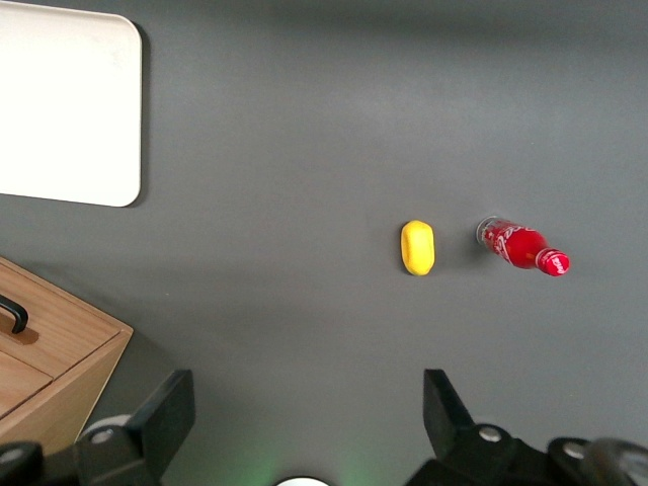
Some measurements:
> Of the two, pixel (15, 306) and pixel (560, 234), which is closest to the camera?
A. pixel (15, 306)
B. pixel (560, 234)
A
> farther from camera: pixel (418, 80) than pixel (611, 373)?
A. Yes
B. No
B
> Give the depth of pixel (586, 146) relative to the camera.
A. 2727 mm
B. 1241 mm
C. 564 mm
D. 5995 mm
C
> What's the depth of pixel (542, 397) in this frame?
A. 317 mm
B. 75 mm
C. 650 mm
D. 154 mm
C
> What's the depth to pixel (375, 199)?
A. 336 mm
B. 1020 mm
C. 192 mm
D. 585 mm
D
